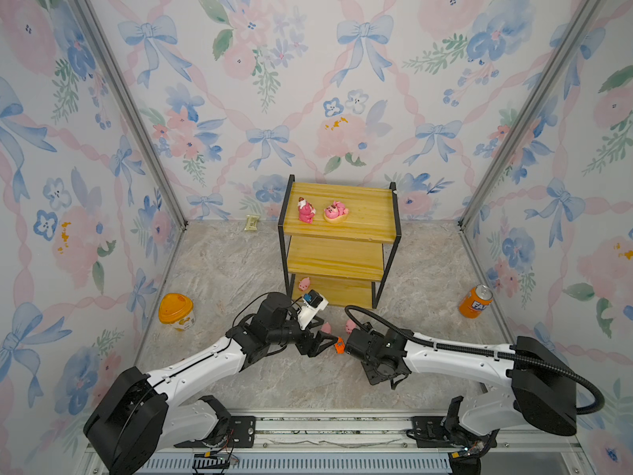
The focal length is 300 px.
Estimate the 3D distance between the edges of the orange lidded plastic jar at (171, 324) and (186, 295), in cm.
8.9
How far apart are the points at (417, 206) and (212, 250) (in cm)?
83.8
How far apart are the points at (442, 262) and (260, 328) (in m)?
0.772
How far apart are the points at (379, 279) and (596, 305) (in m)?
0.496
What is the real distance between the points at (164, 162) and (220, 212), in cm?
27.9
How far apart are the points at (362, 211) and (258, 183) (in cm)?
49.7
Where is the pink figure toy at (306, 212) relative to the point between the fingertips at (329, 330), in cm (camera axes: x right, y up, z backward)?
-6.1, 30.4, 6.7
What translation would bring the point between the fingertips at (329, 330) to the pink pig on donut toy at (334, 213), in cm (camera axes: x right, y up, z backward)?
0.8, 30.2, 5.5
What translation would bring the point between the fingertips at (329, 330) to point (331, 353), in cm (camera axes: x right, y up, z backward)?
1.4, -9.7, -10.6
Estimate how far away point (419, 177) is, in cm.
110.2
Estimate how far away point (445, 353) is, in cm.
51.9
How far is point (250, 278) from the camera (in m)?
1.059
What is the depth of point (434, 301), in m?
1.000
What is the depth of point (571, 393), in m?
0.444
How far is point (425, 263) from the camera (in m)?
1.097
